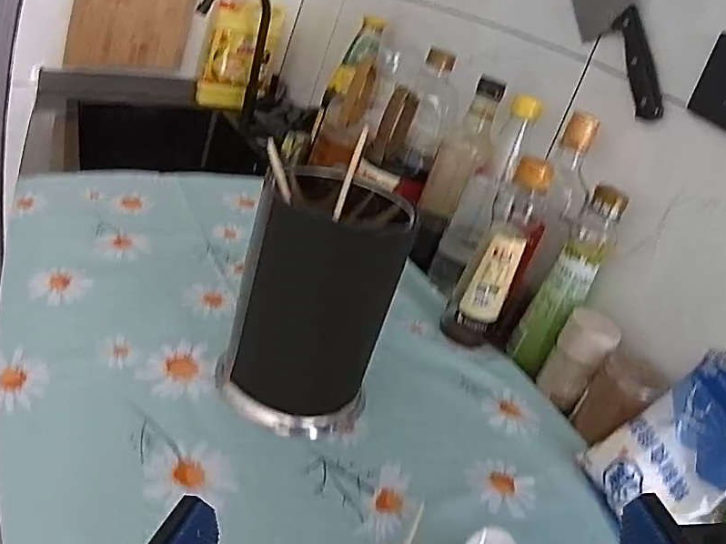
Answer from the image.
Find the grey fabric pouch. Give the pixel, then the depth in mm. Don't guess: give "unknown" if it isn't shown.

unknown

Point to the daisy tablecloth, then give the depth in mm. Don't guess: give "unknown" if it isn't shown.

[84, 380], 353 millimeters

